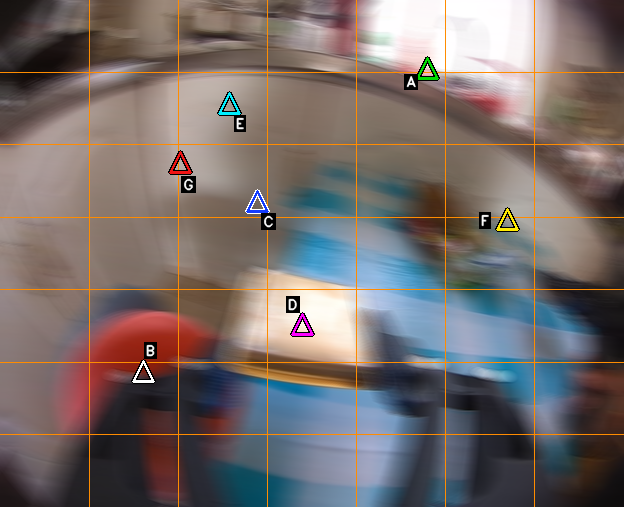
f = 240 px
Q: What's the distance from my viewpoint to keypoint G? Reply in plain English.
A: Seen from the camera, keypoint G lies at a depth of 20.3 inches.
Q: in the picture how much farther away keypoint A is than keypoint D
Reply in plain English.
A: Keypoint A is farther from the camera than keypoint D by 23.3 inches.
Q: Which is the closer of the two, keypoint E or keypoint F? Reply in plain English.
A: Of keypoint E and keypoint F, the shallower in depth is keypoint E.
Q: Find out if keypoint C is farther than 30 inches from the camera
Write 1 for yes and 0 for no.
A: 0
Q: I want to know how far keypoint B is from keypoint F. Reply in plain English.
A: Keypoint F lies at a distance from keypoint B of about 33.1 inches.
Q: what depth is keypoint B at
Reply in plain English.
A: The z-distance from the camera to keypoint B is 10.5 inches.
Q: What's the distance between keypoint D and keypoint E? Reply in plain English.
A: The distance of keypoint D from keypoint E is about 19.5 inches.
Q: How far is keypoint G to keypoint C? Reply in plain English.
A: Between keypoint G and keypoint C, the distance is 9.2 inches.
